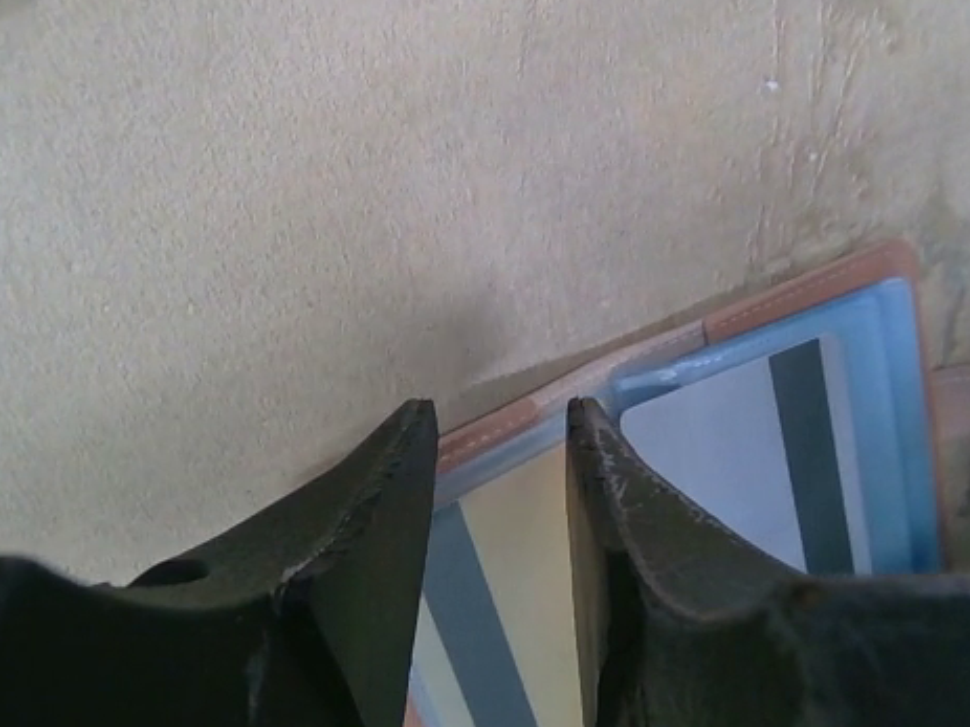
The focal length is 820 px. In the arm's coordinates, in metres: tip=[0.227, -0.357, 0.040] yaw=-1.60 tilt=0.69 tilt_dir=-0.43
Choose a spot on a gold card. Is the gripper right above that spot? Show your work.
Gold card: pixel (503, 585)
Where the gripper would land: (468, 375)
Error right in the picture ≈ 0.006 m
Error up in the picture ≈ -0.049 m
Picture right, in the arm's axes = (cos(yaw), sin(yaw)) = (cos(-1.60), sin(-1.60)) = (-0.029, -1.000)
Picture up, in the arm's axes = (-sin(yaw), cos(yaw)) = (1.000, -0.029)
Move = error right × picture right + error up × picture up = 0.006 × (-0.029, -1.000) + (-0.049) × (1.000, -0.029) = (-0.049, -0.005) m
New position = tip + move = (0.227, -0.357) + (-0.049, -0.005) = (0.178, -0.362) m
Distance to move = √((-0.049)² + (-0.005)²) = 0.049 m
Lined up (within 0.02 m)? 0.049 ≥ 0.02, so no
